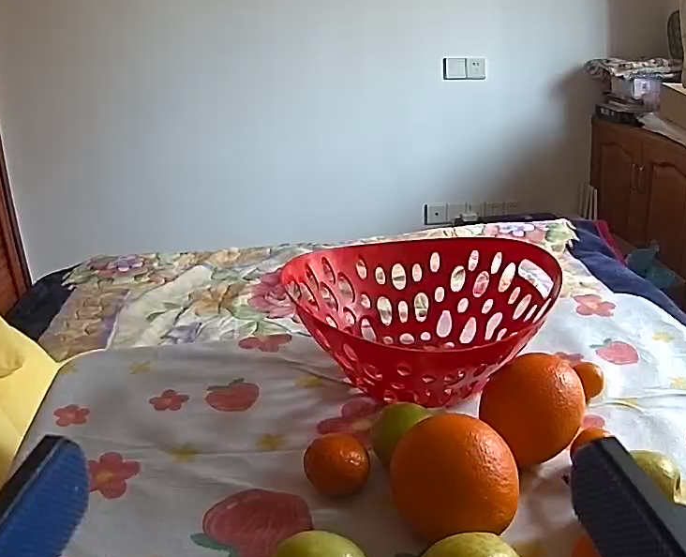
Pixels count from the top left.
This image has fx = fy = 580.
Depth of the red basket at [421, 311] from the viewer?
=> 0.6 meters
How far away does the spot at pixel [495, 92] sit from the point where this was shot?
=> 2.2 meters
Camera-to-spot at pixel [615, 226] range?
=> 2.2 meters
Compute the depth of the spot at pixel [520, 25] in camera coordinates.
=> 2.1 meters
